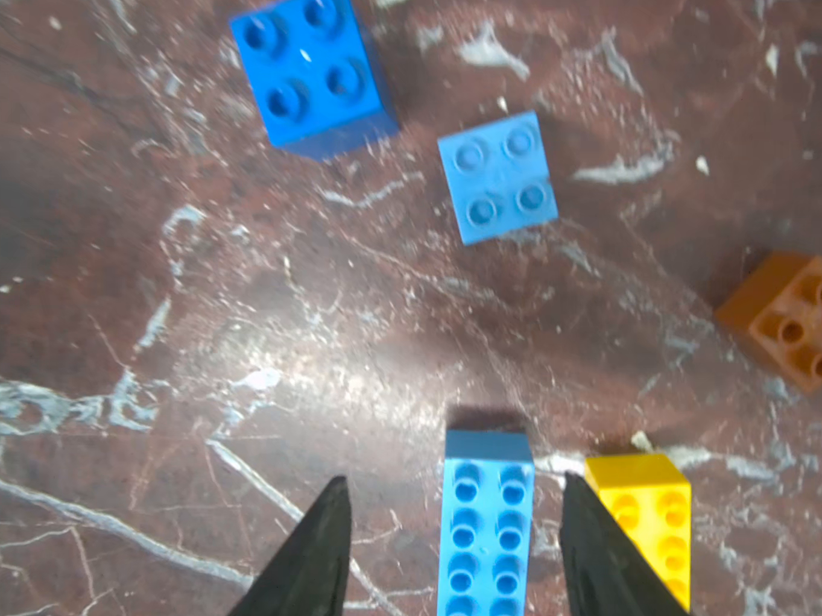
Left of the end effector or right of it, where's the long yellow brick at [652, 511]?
Pretty sure it's right.

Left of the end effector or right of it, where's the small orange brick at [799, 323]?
Pretty sure it's right.

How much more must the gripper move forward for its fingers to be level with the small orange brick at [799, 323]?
4.8 cm more.

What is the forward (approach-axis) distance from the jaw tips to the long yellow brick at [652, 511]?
Around 3.0 cm forward.

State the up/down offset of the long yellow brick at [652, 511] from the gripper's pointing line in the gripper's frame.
Roughly 4.8 cm down.

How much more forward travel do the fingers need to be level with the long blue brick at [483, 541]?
About 2.7 cm, forward only.

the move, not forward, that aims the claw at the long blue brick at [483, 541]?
That's 1.0 cm to the right and 6.0 cm down.

